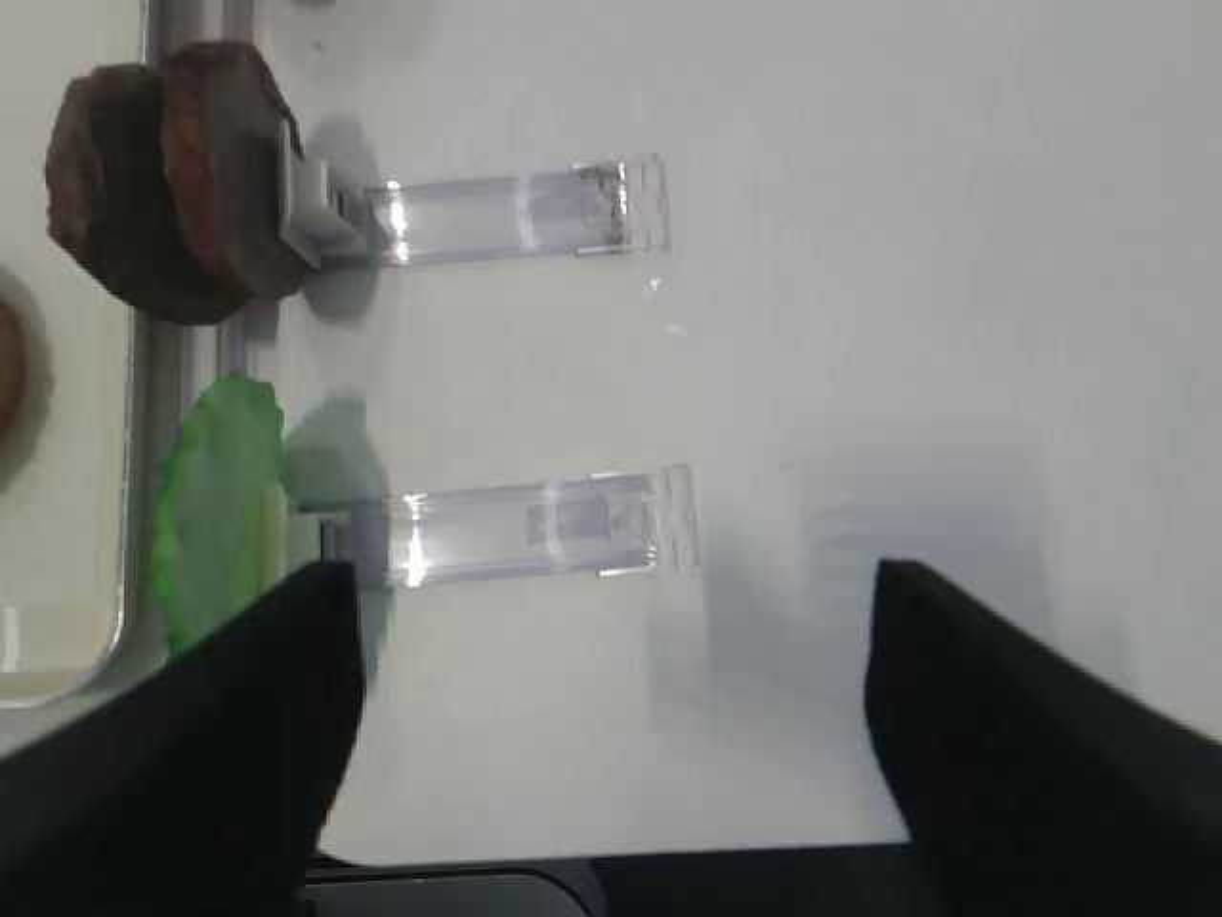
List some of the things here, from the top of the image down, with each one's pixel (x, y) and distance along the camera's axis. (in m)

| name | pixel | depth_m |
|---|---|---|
| brown meat patty | [226, 111] | 0.293 |
| clear plastic holder | [613, 205] | 0.371 |
| brown meat patty | [111, 207] | 0.295 |
| white tray | [63, 470] | 0.364 |
| clear plastic holder | [600, 524] | 0.349 |

